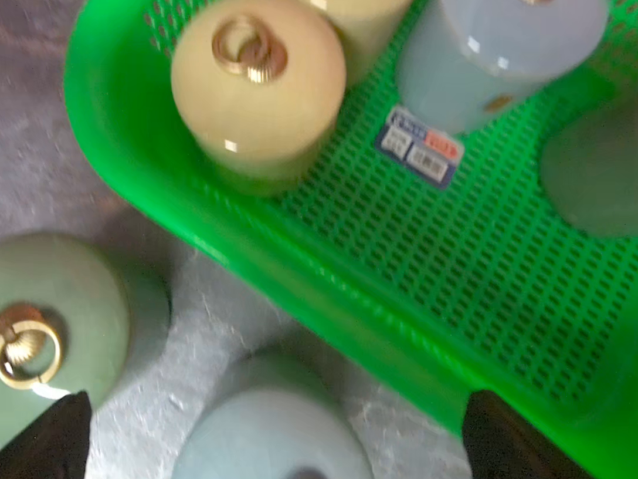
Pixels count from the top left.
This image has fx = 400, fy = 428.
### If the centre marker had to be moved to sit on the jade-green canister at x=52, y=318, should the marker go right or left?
Left

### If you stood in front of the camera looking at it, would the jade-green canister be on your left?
No

